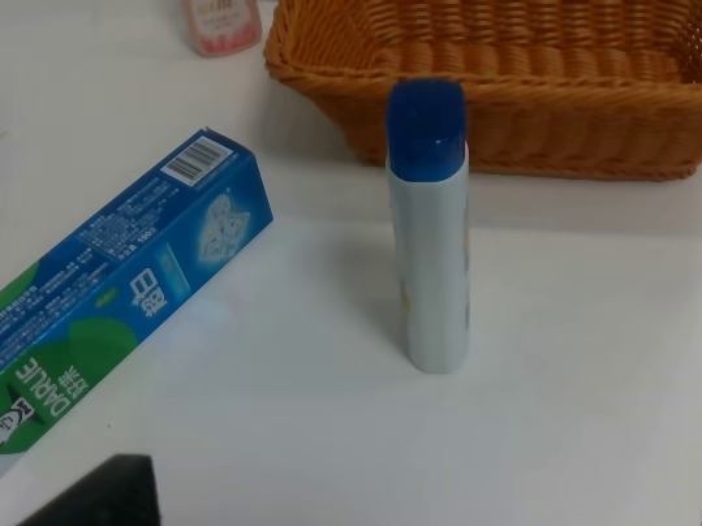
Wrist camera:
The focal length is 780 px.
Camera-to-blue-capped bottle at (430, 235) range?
The blue-capped bottle at (430, 235) sits about 33.1 cm away.
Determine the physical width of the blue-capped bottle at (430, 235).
3.2 cm
